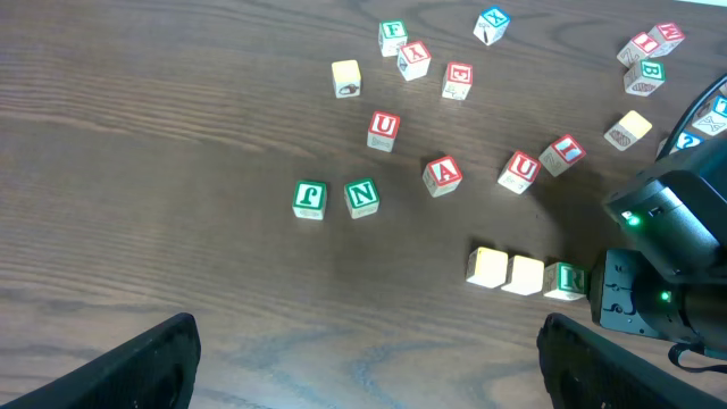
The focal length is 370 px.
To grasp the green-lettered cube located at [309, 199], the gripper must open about 31 millimeters.
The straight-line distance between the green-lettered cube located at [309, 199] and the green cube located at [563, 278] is 260 millimeters.
